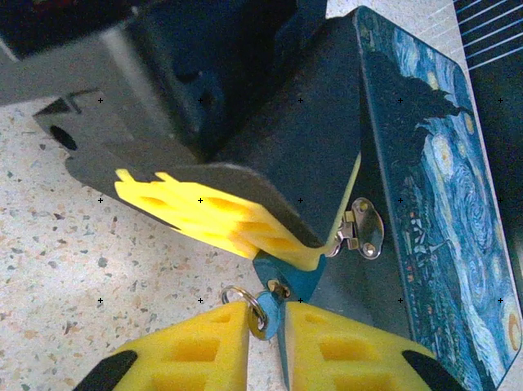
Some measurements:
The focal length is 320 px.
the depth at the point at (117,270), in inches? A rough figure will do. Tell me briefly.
5 inches or so.
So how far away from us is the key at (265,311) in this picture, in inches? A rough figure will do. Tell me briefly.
Roughly 4 inches.
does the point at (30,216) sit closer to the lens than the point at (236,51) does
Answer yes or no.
no
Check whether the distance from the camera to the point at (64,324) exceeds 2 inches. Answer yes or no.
yes
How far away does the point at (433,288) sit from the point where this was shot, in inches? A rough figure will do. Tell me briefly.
Its depth is about 5 inches.
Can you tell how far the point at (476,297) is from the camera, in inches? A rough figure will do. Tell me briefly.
I'd estimate 6 inches.
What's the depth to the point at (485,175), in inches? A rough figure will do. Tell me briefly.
Maybe 8 inches.
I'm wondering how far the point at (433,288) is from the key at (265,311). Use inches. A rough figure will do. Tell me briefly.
I'd say 3 inches.
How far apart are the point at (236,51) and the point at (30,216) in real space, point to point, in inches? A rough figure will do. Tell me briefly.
It comes to 4 inches.
